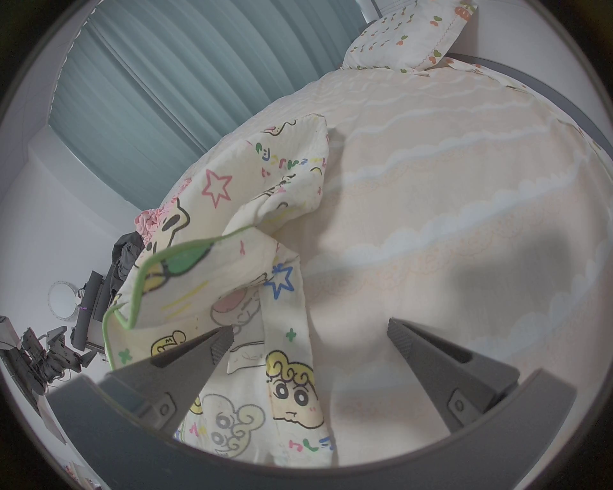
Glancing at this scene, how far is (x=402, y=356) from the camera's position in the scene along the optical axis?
6.5cm

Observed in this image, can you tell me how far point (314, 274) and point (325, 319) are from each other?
0.031m

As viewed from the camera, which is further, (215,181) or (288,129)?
(288,129)

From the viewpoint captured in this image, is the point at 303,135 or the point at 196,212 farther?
the point at 303,135

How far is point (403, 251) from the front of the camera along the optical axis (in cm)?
9.1

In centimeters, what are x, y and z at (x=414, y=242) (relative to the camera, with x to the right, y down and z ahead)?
(6.6, -0.1, 8.9)

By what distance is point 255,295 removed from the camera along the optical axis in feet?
0.365

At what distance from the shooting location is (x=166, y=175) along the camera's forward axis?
145.4 centimetres

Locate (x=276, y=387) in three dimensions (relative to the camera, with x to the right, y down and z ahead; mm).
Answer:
(-17, 81, 75)

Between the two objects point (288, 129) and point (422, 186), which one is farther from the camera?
point (288, 129)

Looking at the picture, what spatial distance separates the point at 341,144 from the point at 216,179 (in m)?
0.155

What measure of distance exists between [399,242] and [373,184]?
0.191ft

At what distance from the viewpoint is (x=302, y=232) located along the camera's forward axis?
134 mm

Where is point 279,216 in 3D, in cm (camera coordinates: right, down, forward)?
(-1.7, -1.8, 10.3)

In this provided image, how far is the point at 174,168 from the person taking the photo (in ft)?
4.576

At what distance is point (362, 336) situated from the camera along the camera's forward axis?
7.8cm

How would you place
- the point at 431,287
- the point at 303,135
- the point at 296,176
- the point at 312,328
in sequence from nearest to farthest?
the point at 431,287, the point at 312,328, the point at 296,176, the point at 303,135

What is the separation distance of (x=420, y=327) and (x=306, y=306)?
0.220 feet

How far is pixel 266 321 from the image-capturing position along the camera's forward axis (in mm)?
103

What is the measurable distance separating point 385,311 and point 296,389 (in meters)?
0.065

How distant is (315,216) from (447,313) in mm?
113

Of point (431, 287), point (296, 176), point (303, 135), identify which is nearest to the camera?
point (431, 287)

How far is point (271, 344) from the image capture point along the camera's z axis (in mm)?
93
